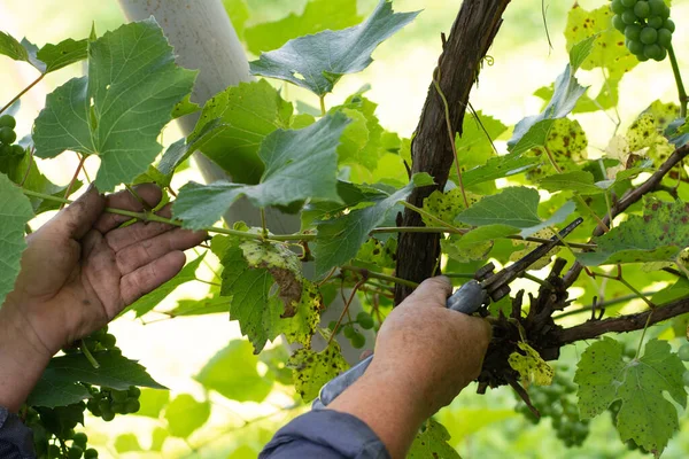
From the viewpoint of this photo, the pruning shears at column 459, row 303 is 34 in away.
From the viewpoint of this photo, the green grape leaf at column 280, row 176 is 30 in away.
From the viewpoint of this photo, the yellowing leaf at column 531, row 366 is 34 in away.
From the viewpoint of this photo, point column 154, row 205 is 35 in away.
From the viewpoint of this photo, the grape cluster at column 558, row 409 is 53 in away.
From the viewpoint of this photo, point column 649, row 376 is 35 in away.
